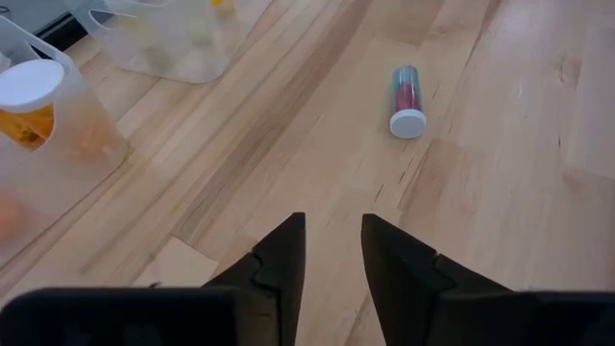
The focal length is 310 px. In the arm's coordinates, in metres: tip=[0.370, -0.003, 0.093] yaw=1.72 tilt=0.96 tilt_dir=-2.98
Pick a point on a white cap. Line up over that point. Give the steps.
White cap: at (31, 81)
Going straight down, the gripper lands at: (329, 300)
Error right in the picture ≈ -0.192 m
Error up in the picture ≈ 0.119 m
Picture right, in the arm's axes = (cos(yaw), sin(yaw)) = (cos(1.72), sin(1.72)) = (-0.149, 0.989)
Picture up, in the arm's axes = (-sin(yaw), cos(yaw)) = (-0.989, -0.149)
Move = error right × picture right + error up × picture up = -0.192 × (-0.149, 0.989) + 0.119 × (-0.989, -0.149) = (-0.089, -0.208) m
New position = tip + move = (0.370, -0.003) + (-0.089, -0.208) = (0.281, -0.211) m
Length of the move = √((-0.089)² + (-0.208)²) = 0.226 m
Lined up before the move (within 0.02 m)? 0.226 ≥ 0.02, so no
